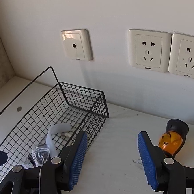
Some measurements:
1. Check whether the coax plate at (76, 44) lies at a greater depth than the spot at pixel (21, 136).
No.
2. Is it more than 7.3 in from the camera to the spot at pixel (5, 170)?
Yes.
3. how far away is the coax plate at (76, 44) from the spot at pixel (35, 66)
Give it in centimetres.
About 27.5 cm.
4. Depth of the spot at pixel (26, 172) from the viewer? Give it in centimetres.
About 7.0 cm.
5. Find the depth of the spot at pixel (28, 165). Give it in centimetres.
About 29.4 cm.
